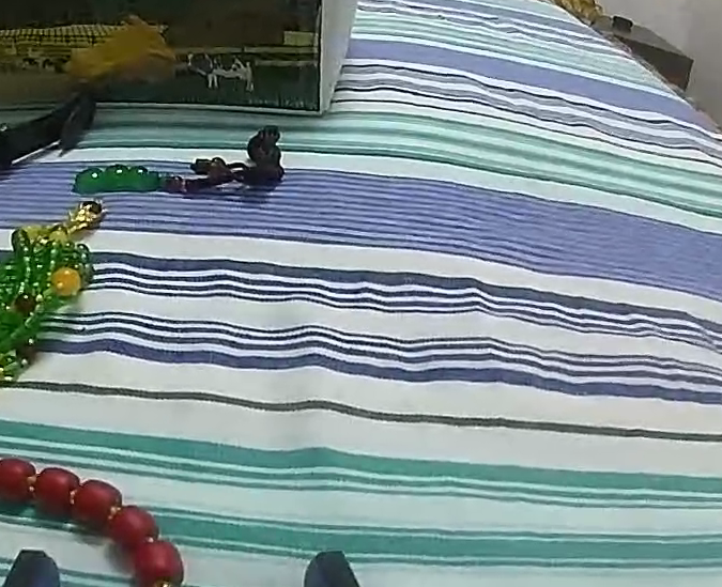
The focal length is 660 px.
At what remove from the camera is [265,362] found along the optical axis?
0.545 ft

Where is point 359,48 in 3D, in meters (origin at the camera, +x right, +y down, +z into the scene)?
(0.006, -0.154, 0.396)

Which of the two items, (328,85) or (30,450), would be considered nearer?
(30,450)

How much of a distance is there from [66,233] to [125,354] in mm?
55

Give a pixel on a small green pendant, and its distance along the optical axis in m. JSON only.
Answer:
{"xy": [116, 178], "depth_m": 0.228}

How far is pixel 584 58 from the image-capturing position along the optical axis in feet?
1.59

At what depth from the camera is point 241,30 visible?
0.897ft

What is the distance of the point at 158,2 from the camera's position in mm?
261

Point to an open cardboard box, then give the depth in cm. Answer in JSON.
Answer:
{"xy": [126, 17], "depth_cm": 26.5}

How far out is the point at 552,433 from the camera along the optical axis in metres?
0.16

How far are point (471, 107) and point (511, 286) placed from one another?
0.501 ft

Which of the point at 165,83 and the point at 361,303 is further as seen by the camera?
the point at 165,83

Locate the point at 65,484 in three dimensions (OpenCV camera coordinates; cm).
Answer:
(-6.0, 3.9, 12.1)

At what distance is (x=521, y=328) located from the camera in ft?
0.63

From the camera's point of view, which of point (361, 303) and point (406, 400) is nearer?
point (406, 400)

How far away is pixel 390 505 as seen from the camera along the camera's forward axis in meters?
0.14

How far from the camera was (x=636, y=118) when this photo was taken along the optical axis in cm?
38.1

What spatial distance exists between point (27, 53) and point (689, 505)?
31.5 cm

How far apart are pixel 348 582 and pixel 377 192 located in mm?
167
